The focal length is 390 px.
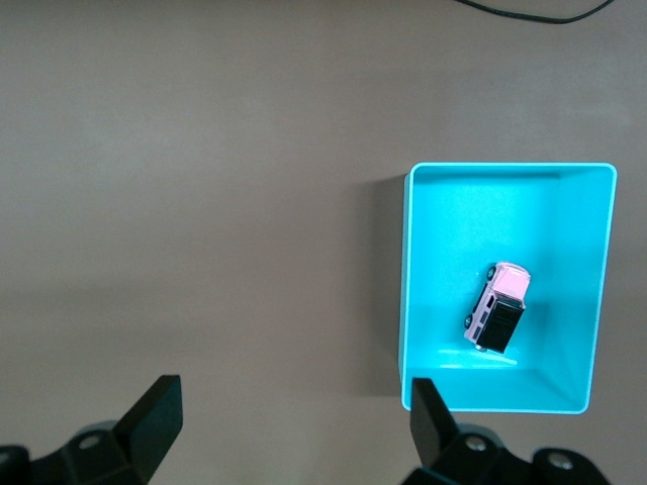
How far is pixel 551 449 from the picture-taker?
0.10 m

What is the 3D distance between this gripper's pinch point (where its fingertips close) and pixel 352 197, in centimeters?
42.1

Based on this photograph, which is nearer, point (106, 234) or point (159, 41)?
point (159, 41)

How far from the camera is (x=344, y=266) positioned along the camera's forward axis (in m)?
0.58

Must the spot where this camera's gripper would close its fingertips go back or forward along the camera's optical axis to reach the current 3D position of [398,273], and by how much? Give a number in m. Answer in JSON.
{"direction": "forward", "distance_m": 0.416}

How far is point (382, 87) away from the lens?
0.54 meters

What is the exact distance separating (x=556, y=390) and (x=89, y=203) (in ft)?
2.36

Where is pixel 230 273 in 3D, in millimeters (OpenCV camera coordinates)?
(-143, 44, 589)

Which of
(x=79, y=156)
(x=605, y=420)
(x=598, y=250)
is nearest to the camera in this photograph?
(x=598, y=250)

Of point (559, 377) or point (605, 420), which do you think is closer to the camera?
point (559, 377)

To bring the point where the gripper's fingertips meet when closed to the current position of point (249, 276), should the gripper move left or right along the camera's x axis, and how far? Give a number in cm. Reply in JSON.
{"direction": "left", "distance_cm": 10.5}

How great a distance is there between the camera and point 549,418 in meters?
0.61

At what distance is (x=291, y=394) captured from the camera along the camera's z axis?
62.1 cm

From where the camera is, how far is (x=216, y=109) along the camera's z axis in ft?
1.80

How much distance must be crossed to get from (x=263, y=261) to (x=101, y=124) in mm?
304

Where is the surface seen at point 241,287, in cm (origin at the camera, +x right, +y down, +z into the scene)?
(-12.9, 6.6, 59.3)

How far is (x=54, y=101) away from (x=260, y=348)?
469 millimetres

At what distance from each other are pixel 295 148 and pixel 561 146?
37.1 cm

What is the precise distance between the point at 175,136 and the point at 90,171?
0.14m

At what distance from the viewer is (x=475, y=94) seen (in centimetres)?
53.2

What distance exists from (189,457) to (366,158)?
565mm

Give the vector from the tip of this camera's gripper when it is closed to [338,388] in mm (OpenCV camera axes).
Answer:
(30, 168, 452)

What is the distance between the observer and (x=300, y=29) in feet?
1.73

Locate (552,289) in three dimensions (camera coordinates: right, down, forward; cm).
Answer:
(32.5, 6.5, 55.8)

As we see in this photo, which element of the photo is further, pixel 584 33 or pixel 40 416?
pixel 40 416

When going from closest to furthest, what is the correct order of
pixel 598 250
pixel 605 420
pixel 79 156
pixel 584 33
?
pixel 598 250 < pixel 584 33 < pixel 79 156 < pixel 605 420

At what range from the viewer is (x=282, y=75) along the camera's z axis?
537 mm
